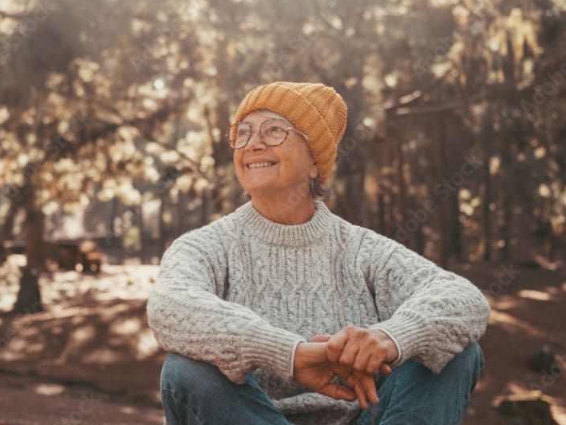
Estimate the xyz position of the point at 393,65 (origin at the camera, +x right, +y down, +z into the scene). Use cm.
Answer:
(238, -317, 1882)

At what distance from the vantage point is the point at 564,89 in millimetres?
16277

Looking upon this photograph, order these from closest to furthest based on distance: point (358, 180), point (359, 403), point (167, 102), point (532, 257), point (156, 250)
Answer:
point (359, 403) < point (358, 180) < point (167, 102) < point (532, 257) < point (156, 250)

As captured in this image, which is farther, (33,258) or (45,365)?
(33,258)

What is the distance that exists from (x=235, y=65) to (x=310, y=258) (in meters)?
11.7

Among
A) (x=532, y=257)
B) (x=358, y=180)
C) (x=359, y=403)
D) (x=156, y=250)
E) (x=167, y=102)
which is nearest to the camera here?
(x=359, y=403)

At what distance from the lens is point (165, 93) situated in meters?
18.4

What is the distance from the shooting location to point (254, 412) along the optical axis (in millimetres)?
2543

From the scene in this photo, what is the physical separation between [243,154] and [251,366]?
3.00ft

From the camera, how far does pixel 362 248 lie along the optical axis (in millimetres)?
3143

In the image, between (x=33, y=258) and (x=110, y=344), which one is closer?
(x=110, y=344)

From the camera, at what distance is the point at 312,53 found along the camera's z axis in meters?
13.8

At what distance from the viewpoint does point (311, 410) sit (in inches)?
113

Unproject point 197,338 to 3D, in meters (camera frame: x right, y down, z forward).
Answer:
(-0.25, 0.37, 2.57)

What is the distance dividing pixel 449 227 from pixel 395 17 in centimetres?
1077

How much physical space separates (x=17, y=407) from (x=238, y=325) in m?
8.68

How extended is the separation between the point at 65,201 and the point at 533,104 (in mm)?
10481

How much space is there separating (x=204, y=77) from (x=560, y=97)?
6.89 m

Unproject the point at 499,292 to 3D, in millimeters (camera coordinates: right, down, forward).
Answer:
(5335, 1979, 21814)

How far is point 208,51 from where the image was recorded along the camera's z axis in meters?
17.2

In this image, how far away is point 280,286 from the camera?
2.99 metres

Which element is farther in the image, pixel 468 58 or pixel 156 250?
pixel 156 250

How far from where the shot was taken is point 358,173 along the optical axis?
46.5 ft
